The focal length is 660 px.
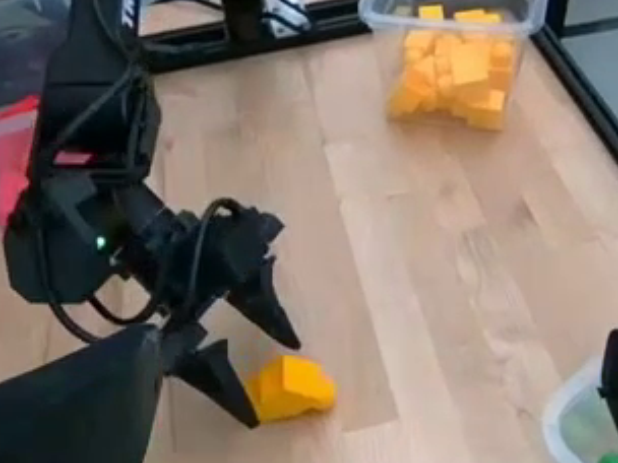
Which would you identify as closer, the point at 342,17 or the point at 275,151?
the point at 275,151

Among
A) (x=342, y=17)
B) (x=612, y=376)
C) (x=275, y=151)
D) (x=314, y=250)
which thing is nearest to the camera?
(x=612, y=376)

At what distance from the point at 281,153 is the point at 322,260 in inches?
6.76

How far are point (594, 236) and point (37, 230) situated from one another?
0.50m

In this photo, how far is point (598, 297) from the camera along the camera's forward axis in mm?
592

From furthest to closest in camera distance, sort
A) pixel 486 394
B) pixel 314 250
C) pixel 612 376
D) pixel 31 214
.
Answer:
pixel 314 250 > pixel 486 394 > pixel 31 214 > pixel 612 376

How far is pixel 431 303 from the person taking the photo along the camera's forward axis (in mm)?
612

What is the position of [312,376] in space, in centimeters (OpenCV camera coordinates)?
(0.3, 11.9, 53.8)

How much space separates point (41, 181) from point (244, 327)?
25.6 cm

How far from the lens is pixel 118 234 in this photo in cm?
44.4

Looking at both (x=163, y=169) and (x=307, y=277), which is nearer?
(x=307, y=277)

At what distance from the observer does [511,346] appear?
1.875 feet

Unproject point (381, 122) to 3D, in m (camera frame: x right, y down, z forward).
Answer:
(0.087, -0.130, 0.787)

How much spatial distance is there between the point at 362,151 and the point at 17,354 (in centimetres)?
42.1

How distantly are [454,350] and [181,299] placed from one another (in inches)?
9.95

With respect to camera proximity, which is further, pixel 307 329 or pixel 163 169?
pixel 163 169

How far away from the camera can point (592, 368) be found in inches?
15.57

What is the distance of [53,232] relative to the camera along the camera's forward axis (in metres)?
0.43

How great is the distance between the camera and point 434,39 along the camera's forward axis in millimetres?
685

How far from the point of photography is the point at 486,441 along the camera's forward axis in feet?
1.70

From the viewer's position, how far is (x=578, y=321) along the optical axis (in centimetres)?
57.9

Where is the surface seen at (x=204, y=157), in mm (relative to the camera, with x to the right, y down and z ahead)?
(-124, -88, 785)
